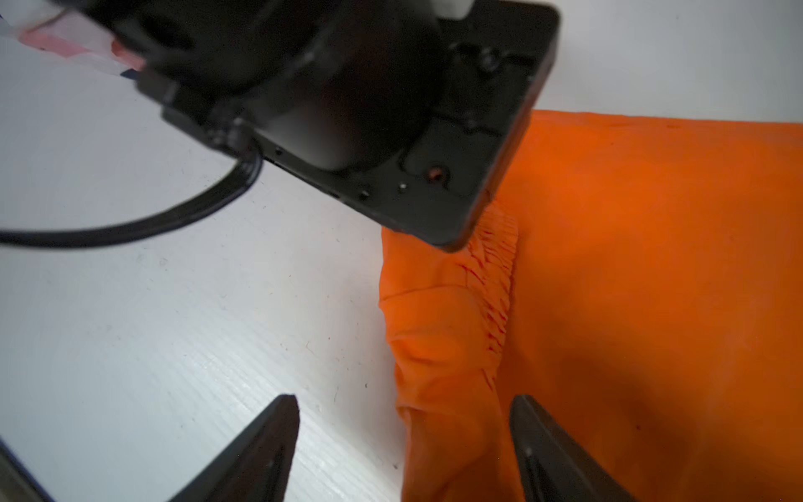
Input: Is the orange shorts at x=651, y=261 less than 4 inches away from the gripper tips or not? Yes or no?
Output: no
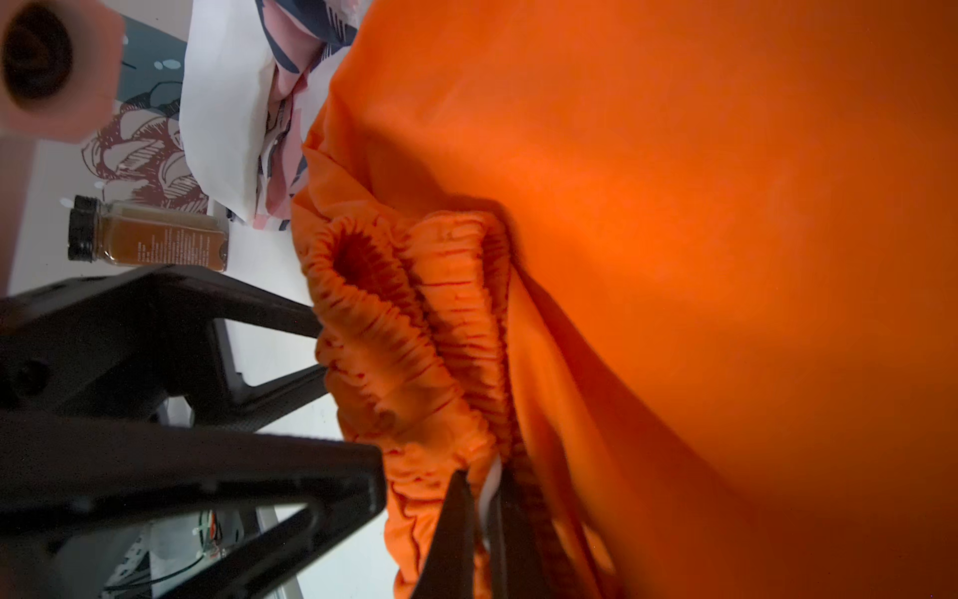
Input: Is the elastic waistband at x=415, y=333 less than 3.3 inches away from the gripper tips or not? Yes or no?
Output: yes
